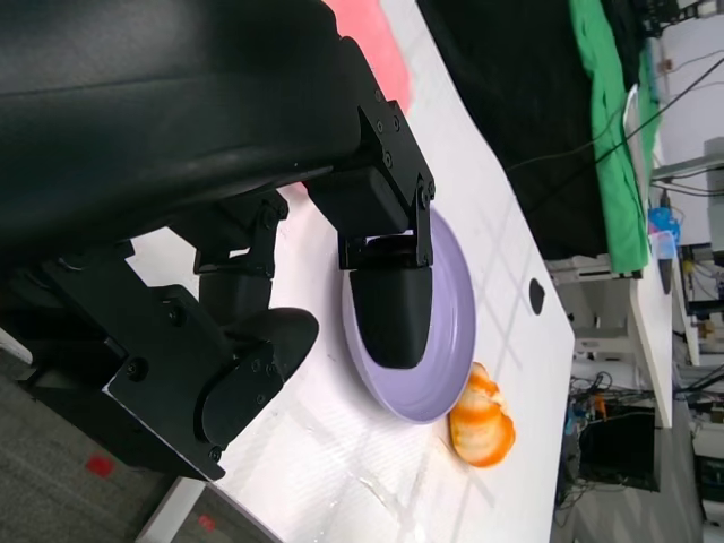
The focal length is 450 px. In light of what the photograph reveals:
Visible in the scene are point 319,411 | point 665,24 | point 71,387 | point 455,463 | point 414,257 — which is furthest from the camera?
point 665,24

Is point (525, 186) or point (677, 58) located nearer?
point (525, 186)

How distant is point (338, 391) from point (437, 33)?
68.8cm

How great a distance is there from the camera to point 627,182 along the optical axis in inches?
35.72

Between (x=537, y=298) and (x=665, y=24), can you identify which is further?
(x=665, y=24)

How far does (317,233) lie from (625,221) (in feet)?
2.72

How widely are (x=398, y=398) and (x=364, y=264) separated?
0.28m

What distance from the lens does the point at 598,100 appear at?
80.6 cm

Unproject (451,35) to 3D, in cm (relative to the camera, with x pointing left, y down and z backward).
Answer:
(-14.8, -41.8, -78.9)

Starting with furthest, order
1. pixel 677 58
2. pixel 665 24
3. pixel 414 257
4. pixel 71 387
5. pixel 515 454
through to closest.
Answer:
pixel 677 58 → pixel 665 24 → pixel 515 454 → pixel 414 257 → pixel 71 387

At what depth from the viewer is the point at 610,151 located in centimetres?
86.2

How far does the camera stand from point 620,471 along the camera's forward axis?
247.2cm

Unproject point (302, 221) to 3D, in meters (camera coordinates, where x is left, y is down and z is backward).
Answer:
(0.049, -0.037, -0.333)

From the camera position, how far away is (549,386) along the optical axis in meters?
0.71

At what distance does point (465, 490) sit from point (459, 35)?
2.358 feet

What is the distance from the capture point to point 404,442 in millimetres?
401

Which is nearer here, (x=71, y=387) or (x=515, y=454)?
(x=71, y=387)

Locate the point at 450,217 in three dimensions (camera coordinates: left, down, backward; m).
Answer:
(-0.095, -0.062, -0.519)

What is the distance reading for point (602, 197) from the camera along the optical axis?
3.005 feet

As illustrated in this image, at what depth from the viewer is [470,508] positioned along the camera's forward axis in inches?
18.74

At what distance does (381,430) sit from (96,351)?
334 mm

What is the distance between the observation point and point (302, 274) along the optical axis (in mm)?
327

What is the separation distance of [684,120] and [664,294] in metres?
0.87
